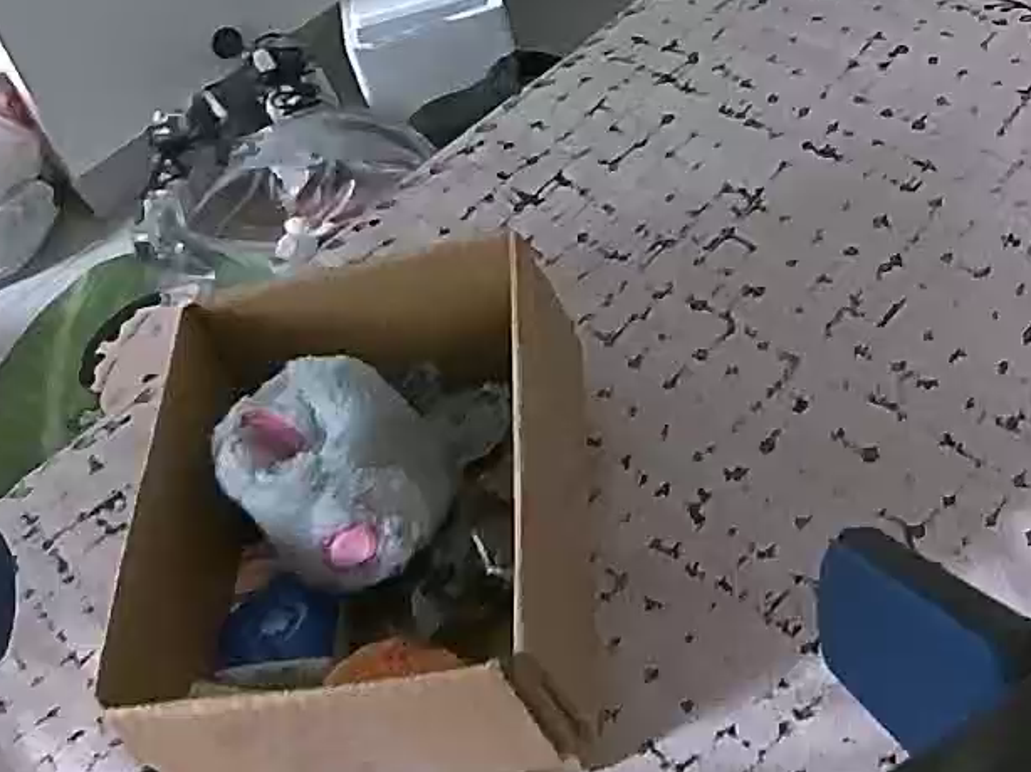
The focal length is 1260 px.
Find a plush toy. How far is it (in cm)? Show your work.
Pixel: (334, 462)
Edges: (267, 538), (406, 399)
Size in pixels = sqrt((406 - 267)^2 + (538 - 399)^2) = 197 px
Physical size: about 7.6 cm
Depth = focal length * physical size / size in pixels = 1260 * 7.6 / 197 = 48.6 cm
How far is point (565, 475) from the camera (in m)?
0.474
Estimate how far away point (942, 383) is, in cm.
49.3
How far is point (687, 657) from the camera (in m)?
0.444
